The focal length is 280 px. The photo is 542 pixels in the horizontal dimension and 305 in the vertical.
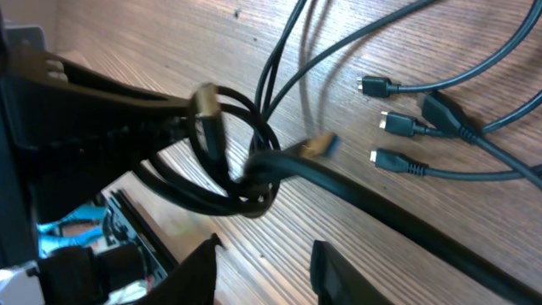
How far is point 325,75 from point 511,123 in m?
0.14

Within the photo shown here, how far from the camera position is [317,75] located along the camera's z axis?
0.25 m

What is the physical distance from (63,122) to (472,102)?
22.6cm

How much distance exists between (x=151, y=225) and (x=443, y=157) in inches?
17.15

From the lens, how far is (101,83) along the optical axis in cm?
12.9

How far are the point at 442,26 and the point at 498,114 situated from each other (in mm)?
70

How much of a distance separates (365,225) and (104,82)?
0.22 metres

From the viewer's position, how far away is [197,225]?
38.3 cm

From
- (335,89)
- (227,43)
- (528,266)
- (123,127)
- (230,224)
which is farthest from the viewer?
(230,224)

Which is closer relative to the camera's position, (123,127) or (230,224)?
(123,127)

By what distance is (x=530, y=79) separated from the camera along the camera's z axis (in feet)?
0.55

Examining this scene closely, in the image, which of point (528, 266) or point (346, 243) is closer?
point (528, 266)

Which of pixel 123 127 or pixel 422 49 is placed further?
pixel 422 49

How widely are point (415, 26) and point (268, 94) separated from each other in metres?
0.14

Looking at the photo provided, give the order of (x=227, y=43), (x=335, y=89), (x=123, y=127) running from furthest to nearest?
1. (x=227, y=43)
2. (x=335, y=89)
3. (x=123, y=127)

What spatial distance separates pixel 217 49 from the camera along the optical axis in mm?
326

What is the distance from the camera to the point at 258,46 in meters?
0.29

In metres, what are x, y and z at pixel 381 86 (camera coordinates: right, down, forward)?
(0.086, -0.051, 0.214)

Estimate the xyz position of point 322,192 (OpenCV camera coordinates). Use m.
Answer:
(0.048, 0.038, 0.260)

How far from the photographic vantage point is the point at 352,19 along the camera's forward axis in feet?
0.74

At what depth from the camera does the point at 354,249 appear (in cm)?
24.6

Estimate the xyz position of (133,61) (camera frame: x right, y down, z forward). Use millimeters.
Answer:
(-224, -147, 445)

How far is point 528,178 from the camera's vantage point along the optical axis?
170 mm
